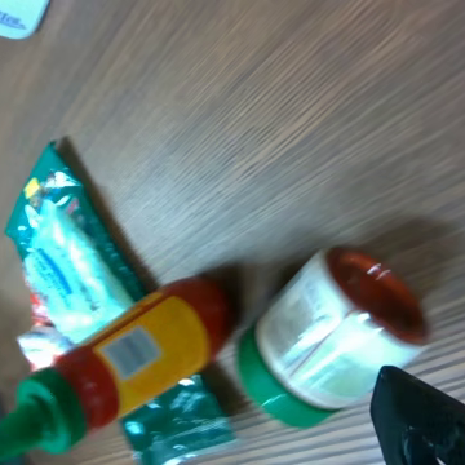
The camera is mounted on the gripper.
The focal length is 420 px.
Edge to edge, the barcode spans 0.027 m.
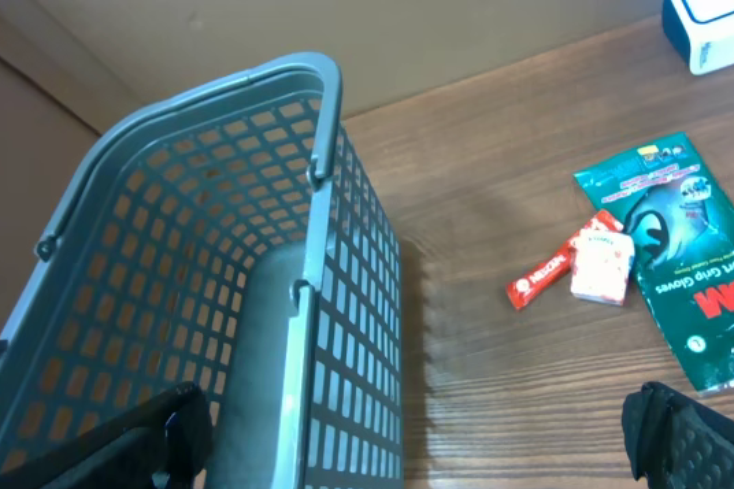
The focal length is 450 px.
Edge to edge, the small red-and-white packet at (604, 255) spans 0.055 m.
